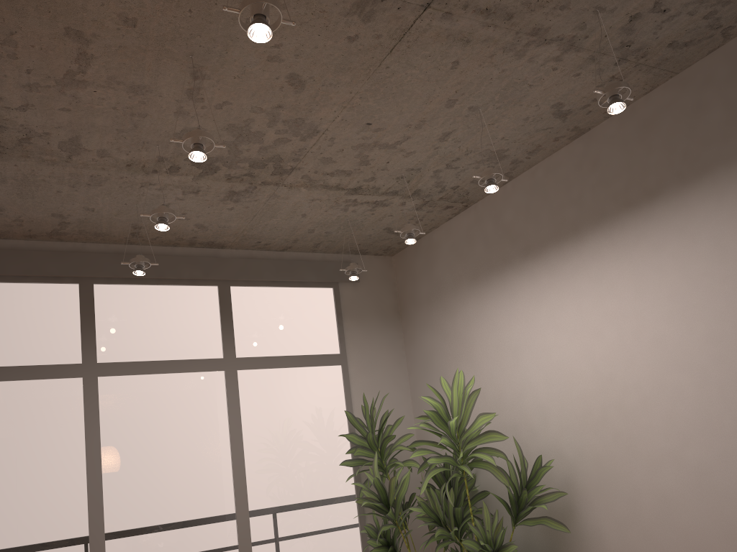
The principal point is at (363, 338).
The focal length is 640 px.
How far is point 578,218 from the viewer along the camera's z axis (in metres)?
3.94

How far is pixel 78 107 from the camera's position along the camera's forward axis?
9.80ft

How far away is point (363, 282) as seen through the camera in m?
5.73

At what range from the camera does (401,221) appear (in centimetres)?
504

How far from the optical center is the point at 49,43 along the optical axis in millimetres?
2532

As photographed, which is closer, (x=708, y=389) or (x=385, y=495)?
(x=708, y=389)

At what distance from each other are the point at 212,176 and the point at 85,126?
851 mm

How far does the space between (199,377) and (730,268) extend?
3588mm

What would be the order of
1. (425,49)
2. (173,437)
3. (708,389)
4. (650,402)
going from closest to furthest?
(425,49), (708,389), (650,402), (173,437)

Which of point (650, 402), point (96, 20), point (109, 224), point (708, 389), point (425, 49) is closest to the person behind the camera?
point (96, 20)

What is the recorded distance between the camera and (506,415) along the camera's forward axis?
4.57m

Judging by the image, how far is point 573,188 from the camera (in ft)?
13.0

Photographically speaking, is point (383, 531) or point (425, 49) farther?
point (383, 531)

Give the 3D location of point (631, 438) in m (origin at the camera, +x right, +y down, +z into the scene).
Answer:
(1.53, 0.57, 3.62)

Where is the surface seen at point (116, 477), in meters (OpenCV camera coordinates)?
(-1.74, 0.99, 4.47)

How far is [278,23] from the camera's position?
196cm

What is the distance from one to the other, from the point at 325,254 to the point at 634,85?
2917mm

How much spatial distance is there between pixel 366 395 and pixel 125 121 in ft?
10.1

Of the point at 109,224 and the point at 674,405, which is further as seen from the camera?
the point at 109,224

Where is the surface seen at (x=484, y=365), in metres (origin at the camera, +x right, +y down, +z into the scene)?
(0.91, 0.21, 4.78)

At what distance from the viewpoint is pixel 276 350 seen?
17.1 feet

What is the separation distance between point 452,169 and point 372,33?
1581 mm

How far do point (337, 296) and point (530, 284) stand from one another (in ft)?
6.05
